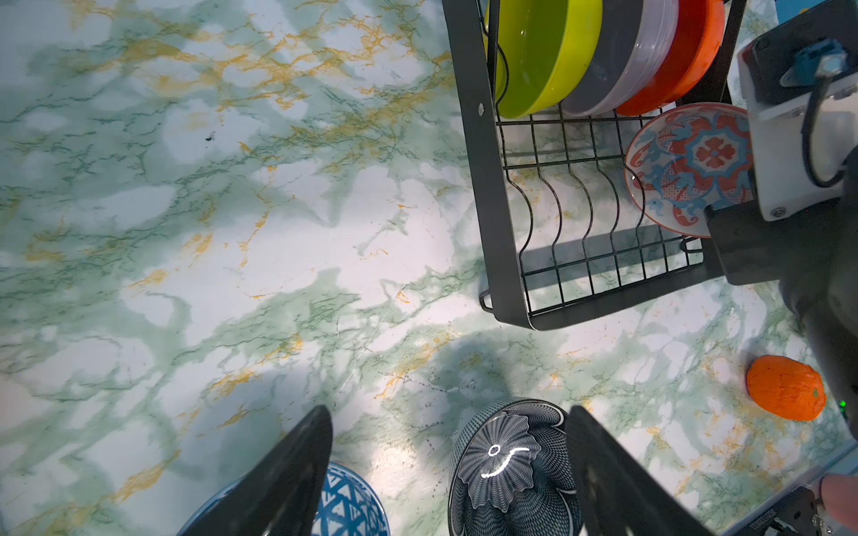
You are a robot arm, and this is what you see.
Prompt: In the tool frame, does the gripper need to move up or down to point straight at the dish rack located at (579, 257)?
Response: In the gripper frame, pointing straight at the dish rack located at (579, 257) requires the gripper to move down.

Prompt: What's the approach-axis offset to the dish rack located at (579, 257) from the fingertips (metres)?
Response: I'd say 0.217m.

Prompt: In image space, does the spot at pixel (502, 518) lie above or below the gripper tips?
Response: The spot at pixel (502, 518) appears below the gripper tips in the picture.

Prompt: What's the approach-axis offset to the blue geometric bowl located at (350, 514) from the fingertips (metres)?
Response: I'd say 0.030m.

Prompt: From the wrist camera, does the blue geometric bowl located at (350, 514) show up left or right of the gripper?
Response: Left.

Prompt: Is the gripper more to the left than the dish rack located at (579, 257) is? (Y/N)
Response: Y

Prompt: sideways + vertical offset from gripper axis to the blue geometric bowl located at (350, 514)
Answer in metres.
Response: It's 0.055m left and 0.121m down in the gripper's frame.

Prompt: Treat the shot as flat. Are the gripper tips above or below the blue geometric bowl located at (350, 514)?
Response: The gripper tips appear above the blue geometric bowl located at (350, 514) in the shot.

